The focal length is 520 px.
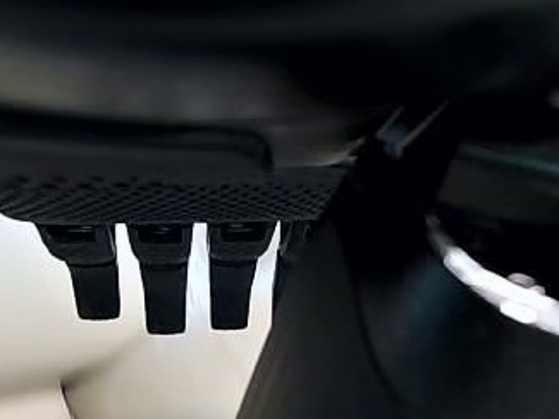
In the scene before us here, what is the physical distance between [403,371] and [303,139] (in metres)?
0.028

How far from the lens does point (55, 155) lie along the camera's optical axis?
0.063m

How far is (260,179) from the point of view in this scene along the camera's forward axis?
0.240 ft

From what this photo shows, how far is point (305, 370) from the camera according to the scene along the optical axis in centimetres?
6.1

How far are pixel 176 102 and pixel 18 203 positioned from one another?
1.64 inches

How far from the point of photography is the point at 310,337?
0.199 feet

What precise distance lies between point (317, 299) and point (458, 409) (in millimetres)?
18

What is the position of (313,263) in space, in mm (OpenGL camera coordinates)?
(4, -7, -63)

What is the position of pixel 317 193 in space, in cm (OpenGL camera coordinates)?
(0.5, 0.2, -8.0)

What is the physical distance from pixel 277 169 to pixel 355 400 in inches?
1.22

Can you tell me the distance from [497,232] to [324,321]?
0.067ft

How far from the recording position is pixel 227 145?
0.208 feet

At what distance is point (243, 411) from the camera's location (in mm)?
73

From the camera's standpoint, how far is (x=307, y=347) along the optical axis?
6.1 cm

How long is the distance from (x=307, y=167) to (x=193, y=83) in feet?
0.074

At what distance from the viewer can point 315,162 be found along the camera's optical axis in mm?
69

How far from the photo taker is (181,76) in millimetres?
52

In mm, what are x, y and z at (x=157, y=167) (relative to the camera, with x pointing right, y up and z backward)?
(-16, 6, -68)
